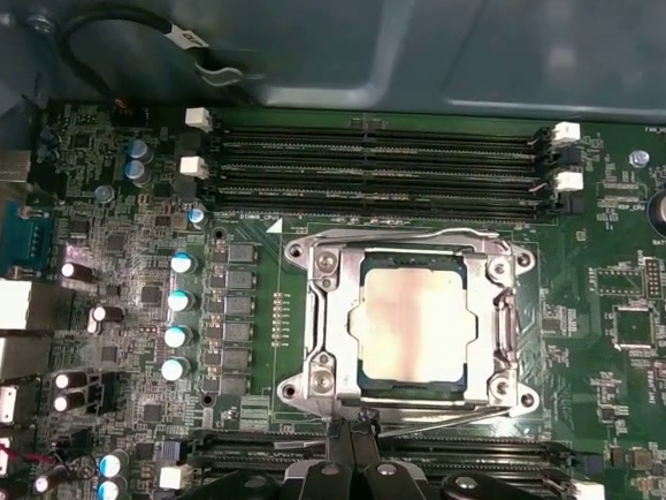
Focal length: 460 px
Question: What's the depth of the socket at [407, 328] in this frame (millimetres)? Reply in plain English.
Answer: Relative to the camera, the socket at [407, 328] sits at a depth of 177 mm.

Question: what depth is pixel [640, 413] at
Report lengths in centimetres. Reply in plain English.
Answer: Pixel [640, 413] appears at a camera distance of 18.3 cm.

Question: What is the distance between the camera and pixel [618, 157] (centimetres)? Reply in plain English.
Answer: Pixel [618, 157] lies at roughly 20.2 cm from the camera.

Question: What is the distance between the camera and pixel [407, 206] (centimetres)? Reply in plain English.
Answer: Along the camera's viewing axis, pixel [407, 206] is 19.2 cm out.

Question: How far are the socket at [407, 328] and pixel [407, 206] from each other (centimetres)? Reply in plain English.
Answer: distance from the socket at [407, 328] to pixel [407, 206] is roughly 5.1 cm

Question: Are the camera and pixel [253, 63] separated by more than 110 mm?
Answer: Yes

